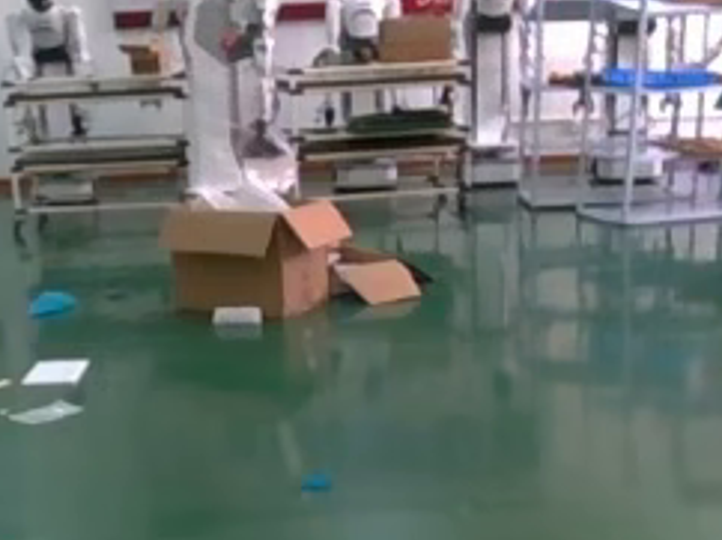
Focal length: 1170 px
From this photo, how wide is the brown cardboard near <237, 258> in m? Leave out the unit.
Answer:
0.35
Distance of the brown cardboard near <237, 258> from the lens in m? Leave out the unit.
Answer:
4.39
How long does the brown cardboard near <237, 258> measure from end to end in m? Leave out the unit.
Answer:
0.58
